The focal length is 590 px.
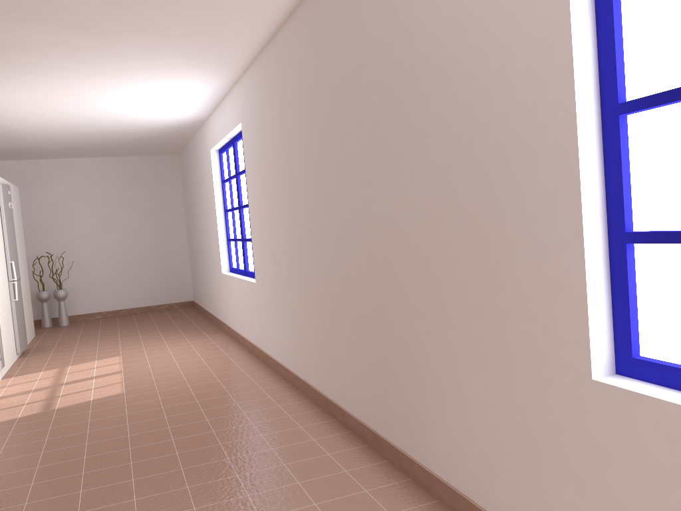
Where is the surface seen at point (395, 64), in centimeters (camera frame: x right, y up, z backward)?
(23, 80, -247)

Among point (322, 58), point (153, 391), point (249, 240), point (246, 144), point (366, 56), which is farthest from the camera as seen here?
point (249, 240)

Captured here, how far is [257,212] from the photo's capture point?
499 cm

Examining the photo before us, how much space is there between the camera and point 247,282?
5658 mm

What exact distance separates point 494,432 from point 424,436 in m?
0.54

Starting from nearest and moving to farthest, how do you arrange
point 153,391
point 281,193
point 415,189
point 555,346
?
1. point 555,346
2. point 415,189
3. point 281,193
4. point 153,391

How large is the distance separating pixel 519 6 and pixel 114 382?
14.5 ft

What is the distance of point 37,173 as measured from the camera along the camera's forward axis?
29.1 ft

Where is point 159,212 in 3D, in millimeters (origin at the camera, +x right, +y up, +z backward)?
(-2911, 692, -9509)

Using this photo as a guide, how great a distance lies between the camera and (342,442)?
3.21 meters

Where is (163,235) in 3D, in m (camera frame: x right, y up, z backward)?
(-2.87, 0.32, -9.54)

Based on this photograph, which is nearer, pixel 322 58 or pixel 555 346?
pixel 555 346

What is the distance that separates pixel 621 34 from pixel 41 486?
3.16 metres

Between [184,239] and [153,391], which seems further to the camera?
[184,239]

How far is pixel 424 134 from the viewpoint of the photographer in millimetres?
2304

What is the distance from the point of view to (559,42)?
5.24ft

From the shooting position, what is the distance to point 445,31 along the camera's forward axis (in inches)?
82.6

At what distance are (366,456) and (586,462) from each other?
151cm

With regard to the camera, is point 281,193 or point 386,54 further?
point 281,193

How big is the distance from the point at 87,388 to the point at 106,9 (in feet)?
9.84

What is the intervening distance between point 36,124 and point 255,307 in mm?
3222

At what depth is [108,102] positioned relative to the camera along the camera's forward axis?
18.3 ft

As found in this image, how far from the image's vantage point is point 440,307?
7.61 feet
